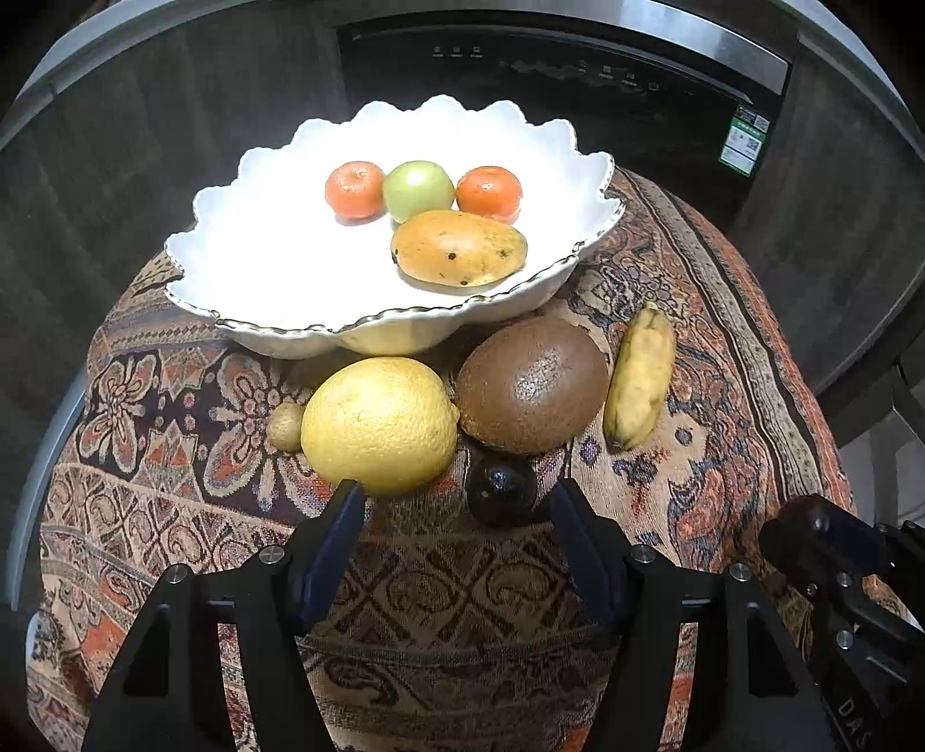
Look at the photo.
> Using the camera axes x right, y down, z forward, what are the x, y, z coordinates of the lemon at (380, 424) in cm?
(-2.5, 1.0, 11.4)
